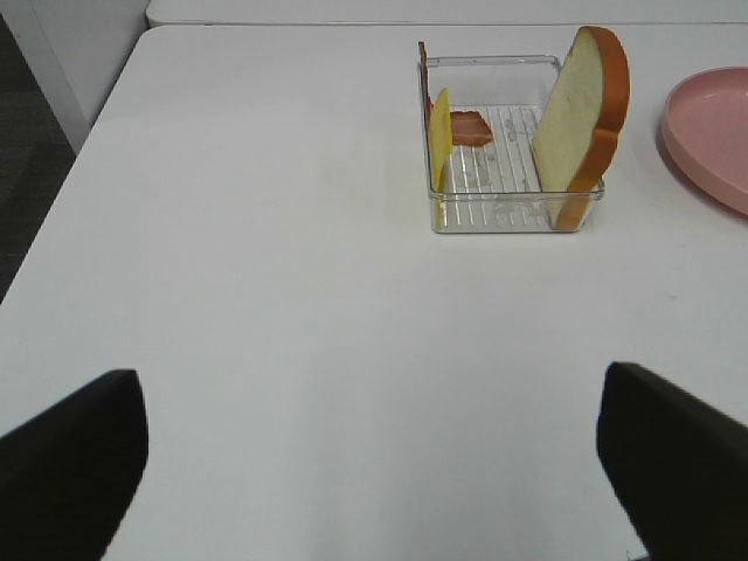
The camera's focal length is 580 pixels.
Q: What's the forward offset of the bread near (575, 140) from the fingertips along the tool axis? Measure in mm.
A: 335
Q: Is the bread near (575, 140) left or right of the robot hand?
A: right
